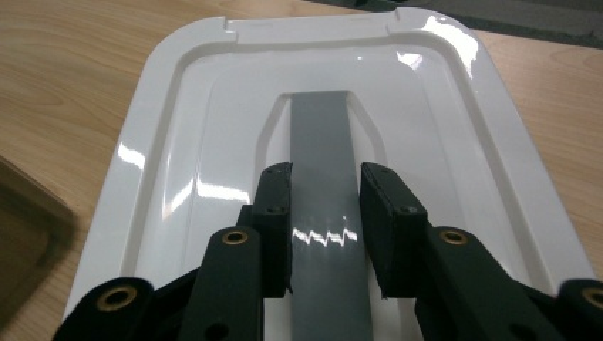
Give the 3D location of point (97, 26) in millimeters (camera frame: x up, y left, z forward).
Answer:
(143, 202, 305)

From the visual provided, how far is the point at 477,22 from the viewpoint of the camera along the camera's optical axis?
1194 millimetres

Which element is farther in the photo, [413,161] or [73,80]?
[73,80]

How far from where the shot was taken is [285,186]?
0.088 m

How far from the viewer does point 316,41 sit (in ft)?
0.611

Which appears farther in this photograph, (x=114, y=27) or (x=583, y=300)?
(x=114, y=27)

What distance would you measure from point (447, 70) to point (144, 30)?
0.271 metres

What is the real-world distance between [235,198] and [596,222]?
0.182m

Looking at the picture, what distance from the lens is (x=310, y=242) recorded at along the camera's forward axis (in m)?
0.096

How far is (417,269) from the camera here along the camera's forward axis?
76 mm

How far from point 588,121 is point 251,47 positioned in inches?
8.36

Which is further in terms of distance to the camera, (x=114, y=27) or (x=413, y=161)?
(x=114, y=27)

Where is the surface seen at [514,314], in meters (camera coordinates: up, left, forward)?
(-0.023, -0.035, 0.050)

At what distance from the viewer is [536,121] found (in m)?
0.193

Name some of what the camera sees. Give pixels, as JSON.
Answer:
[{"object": "lid", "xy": [215, 142]}]

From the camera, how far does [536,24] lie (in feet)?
3.791

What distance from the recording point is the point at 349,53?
18.7cm

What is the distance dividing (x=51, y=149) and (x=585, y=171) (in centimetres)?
34.6
